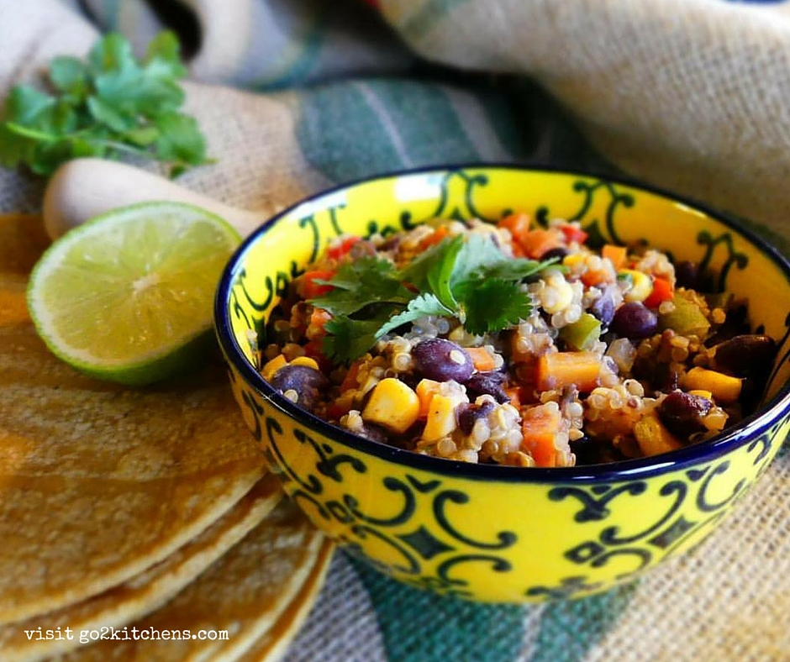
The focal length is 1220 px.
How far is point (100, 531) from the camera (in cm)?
23.7
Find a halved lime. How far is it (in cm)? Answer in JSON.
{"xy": [132, 290], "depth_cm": 28.5}
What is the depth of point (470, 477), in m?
0.199
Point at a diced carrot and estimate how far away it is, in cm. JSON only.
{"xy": [569, 370], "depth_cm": 23.7}
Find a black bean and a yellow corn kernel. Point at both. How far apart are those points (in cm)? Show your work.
Black bean: at (745, 355), depth ≈ 24.0 cm
Yellow corn kernel: at (713, 384), depth ≈ 23.6 cm
Gap in the image plane ≈ 0.9 cm
Depth gap = 24.0 - 23.6 = 0.4 cm
Distance = √(gap in the image plane² + depth gap²) = √(0.9² + 0.4²) = 1.0 cm
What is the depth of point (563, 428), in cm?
22.4
